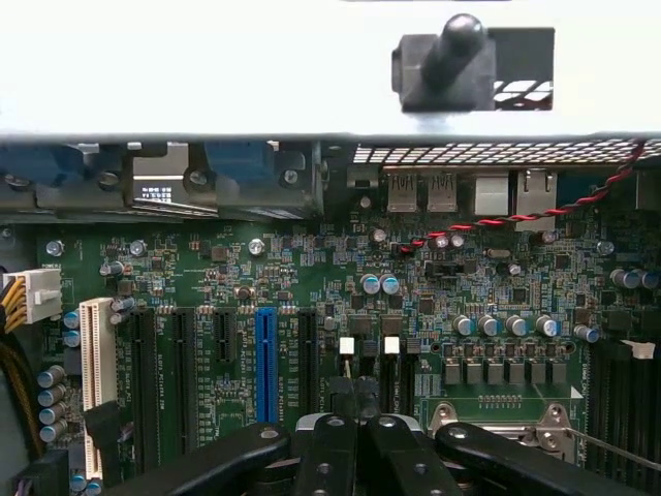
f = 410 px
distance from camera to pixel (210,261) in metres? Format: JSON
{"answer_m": 0.201}
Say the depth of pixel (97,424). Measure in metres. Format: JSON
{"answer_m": 0.182}
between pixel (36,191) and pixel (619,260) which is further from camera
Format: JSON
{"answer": "pixel (619,260)"}
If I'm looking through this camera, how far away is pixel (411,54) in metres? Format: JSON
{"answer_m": 0.048}
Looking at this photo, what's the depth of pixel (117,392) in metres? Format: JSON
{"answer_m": 0.204}
